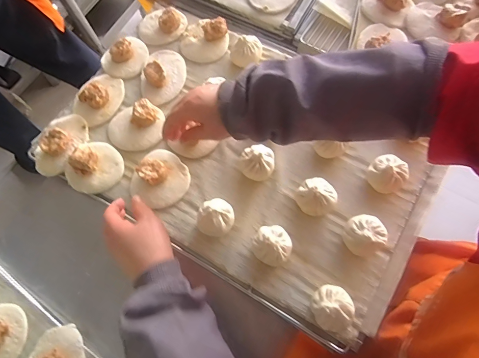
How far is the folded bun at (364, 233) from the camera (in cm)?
46.8
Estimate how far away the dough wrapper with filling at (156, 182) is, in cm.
52.2
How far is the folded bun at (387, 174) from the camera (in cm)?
49.5
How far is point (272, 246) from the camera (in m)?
0.445
